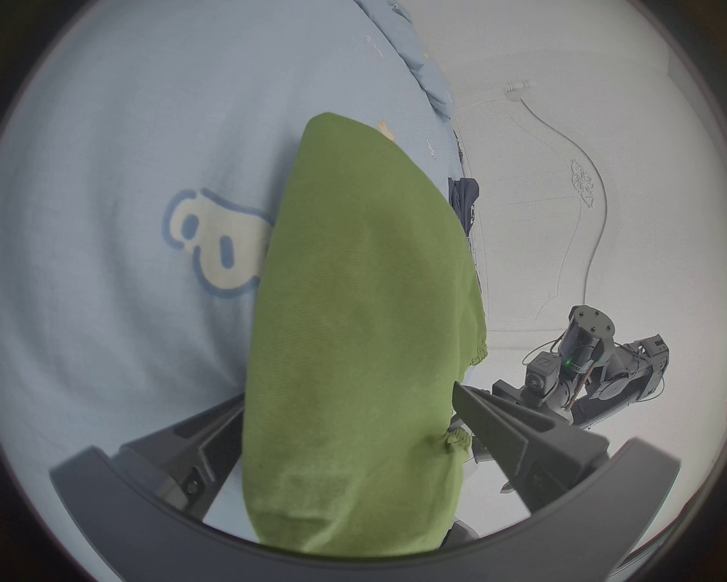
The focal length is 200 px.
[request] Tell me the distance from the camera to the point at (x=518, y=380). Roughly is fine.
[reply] 64 centimeters
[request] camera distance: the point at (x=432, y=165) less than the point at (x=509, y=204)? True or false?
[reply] true
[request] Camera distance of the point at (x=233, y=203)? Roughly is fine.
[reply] 6 centimeters
